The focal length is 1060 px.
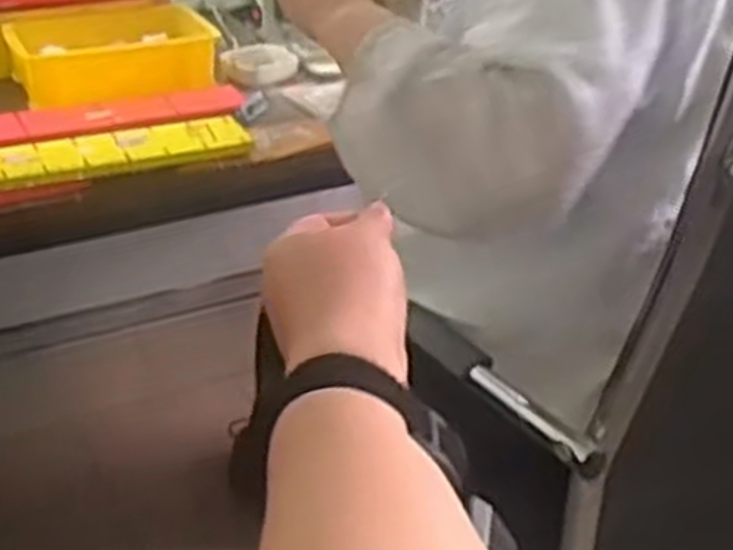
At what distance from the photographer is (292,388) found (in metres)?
0.390

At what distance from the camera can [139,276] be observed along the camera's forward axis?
1.760 m

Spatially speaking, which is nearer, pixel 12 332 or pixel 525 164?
pixel 525 164

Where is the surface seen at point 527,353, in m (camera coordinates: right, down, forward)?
(0.131, 0.064, 0.878)

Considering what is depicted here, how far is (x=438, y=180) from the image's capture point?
2.533 feet

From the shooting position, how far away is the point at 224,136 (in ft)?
3.601

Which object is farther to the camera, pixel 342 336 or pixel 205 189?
pixel 205 189

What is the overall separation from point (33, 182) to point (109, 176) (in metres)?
0.074

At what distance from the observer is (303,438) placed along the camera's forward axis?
1.203ft

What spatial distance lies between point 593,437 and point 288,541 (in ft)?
1.661

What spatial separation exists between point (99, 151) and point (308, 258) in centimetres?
66.9

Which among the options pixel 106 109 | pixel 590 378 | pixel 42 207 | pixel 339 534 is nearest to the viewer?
pixel 339 534

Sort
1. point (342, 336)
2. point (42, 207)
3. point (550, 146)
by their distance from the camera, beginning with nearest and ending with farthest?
1. point (342, 336)
2. point (550, 146)
3. point (42, 207)

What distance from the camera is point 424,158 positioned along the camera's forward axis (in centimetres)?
77.8

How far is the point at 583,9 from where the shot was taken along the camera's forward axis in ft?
2.491

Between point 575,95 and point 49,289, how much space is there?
1102 mm

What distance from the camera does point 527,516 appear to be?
0.862 m

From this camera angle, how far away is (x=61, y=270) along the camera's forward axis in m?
1.646

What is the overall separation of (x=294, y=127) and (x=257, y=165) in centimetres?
8.4

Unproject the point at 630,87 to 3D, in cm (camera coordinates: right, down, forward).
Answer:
(19.2, -13.6, 79.1)

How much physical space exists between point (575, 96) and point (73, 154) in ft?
1.760

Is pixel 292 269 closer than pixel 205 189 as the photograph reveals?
Yes

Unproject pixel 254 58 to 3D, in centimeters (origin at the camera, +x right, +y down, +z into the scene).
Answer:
(-14.0, -26.9, 132.4)
